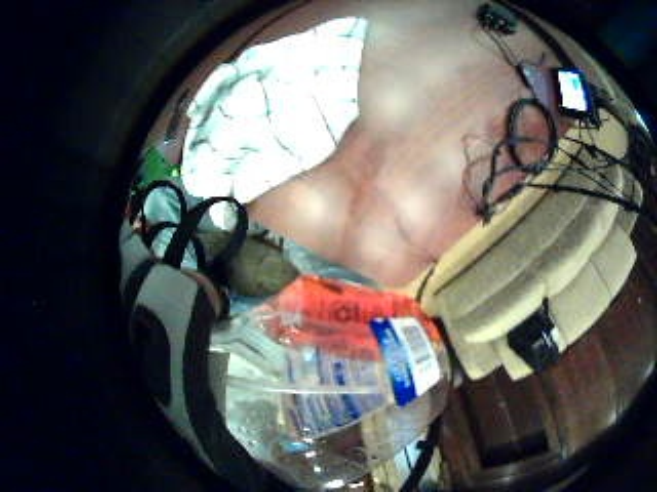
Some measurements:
Prompt: I'd like the distance from the camera to the point at (374, 275). Answer in inches. Reply in plain English.
Response: The distance from the camera to the point at (374, 275) is 13.7 inches.

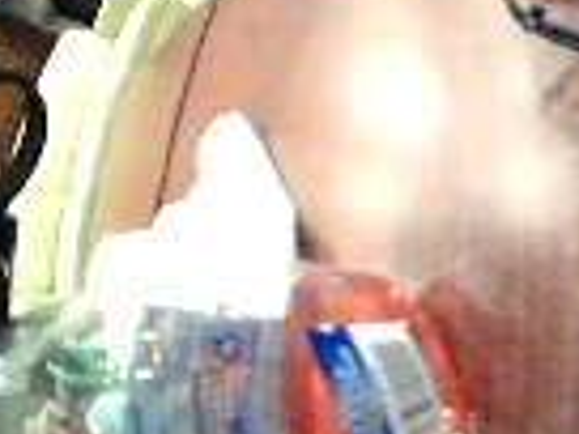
Prompt: I'd like the distance from the camera to the point at (266, 95). Answer in inches. Reply in plain English.
Response: The distance from the camera to the point at (266, 95) is 13.7 inches.

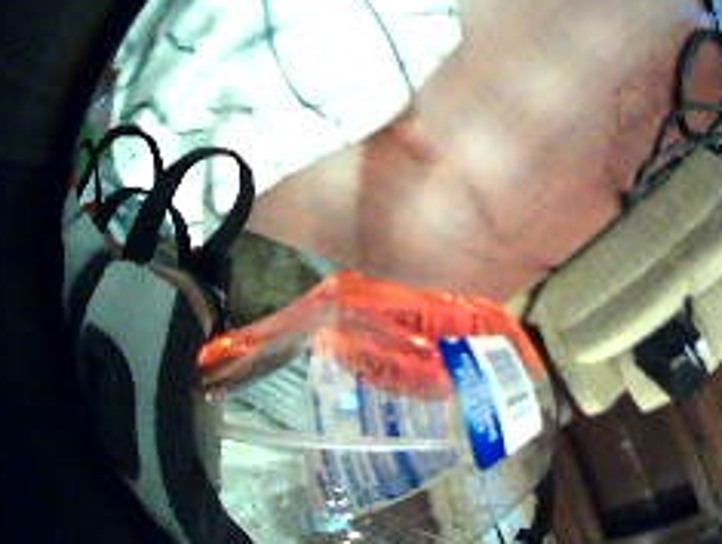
Prompt: I'd like the distance from the camera to the point at (443, 201). Answer in inches. Reply in plain English.
Response: The distance from the camera to the point at (443, 201) is 8.1 inches.

